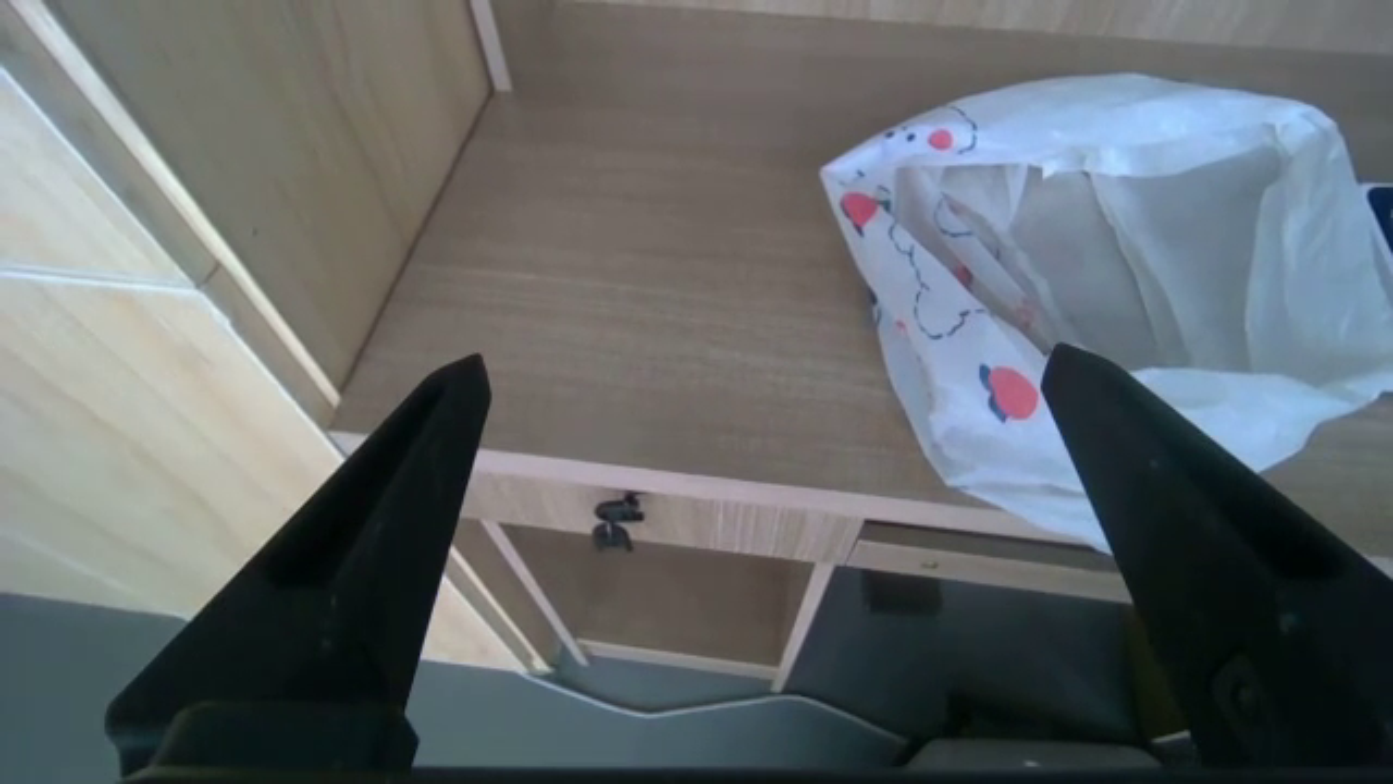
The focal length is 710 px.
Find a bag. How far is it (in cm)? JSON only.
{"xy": [1119, 216], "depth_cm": 48.8}
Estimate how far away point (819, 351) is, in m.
0.441
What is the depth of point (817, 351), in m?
0.441
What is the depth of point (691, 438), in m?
0.407
